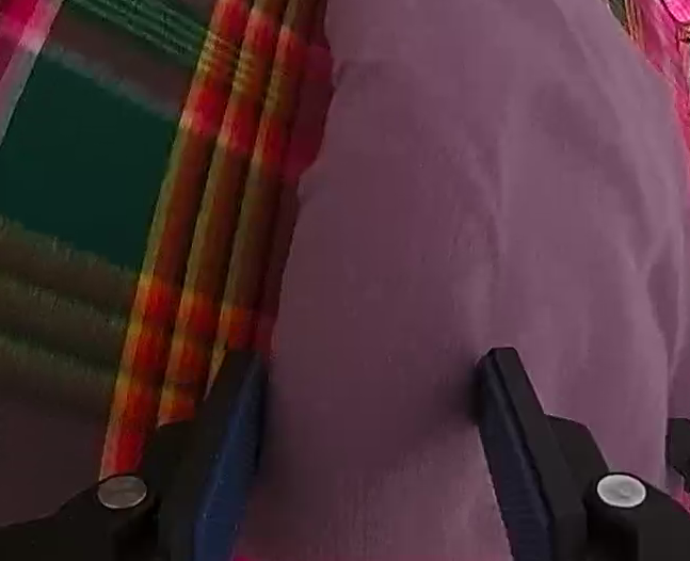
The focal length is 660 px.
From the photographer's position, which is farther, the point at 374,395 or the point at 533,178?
the point at 533,178

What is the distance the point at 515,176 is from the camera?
0.14 meters

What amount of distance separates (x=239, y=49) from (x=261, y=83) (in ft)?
0.04

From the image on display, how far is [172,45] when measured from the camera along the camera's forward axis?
146mm

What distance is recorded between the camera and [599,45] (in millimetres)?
190

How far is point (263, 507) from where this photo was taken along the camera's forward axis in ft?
0.36

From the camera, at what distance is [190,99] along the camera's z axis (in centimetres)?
14.8

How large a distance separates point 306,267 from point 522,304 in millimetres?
51

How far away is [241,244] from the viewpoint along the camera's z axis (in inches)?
6.06

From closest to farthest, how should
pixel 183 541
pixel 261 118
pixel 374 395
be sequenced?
pixel 183 541
pixel 374 395
pixel 261 118

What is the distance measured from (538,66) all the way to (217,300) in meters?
0.10

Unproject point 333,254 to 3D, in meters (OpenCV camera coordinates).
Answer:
(-0.002, -0.005, 0.117)

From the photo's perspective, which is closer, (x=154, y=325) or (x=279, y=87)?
(x=154, y=325)

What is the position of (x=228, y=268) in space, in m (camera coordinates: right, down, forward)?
(-0.027, -0.003, 0.151)

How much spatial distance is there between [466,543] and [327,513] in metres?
0.03

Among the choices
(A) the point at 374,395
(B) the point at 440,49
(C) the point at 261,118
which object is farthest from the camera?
(C) the point at 261,118

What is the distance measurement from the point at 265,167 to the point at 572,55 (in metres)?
0.09

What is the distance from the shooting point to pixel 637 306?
0.626 feet

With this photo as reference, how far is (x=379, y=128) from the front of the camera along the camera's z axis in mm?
124

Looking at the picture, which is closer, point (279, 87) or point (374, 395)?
point (374, 395)

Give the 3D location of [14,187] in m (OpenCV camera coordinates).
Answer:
(-0.065, -0.017, 0.117)

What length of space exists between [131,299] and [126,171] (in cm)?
2.8

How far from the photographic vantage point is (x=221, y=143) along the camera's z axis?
15.4 centimetres
